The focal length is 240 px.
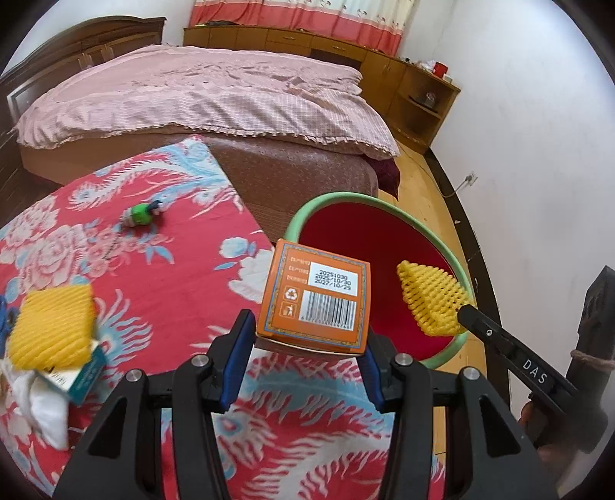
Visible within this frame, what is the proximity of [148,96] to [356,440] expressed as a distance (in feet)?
3.039

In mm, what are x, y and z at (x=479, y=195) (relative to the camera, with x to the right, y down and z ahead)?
(1080, -362, 1140)

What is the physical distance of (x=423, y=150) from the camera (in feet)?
6.281

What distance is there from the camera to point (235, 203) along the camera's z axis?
0.763ft

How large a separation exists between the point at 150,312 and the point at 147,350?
29 millimetres

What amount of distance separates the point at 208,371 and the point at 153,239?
0.165 m

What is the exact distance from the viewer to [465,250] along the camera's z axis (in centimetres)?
118.8

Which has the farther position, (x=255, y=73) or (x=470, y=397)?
(x=255, y=73)

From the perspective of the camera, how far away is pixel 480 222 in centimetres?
110.0

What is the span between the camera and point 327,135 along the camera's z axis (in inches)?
20.28

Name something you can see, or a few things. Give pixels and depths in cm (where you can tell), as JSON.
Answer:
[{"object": "red floral cloth", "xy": [154, 269], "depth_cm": 16.8}, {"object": "bed", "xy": [192, 99], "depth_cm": 51.4}, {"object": "orange carton", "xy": [315, 302], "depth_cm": 9.0}, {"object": "teal box", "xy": [87, 379]}, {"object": "bin", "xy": [338, 200], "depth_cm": 30.0}, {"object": "small green toy", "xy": [140, 215], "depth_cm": 17.6}]

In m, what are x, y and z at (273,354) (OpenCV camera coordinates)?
(-0.021, 0.069, 0.152)

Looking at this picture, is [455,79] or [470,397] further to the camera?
[455,79]

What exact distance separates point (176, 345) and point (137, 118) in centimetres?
71.6

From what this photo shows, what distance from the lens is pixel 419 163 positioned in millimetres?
1798

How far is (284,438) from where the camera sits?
0.387 ft

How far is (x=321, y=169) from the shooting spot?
544 millimetres

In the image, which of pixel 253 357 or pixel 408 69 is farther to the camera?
pixel 408 69
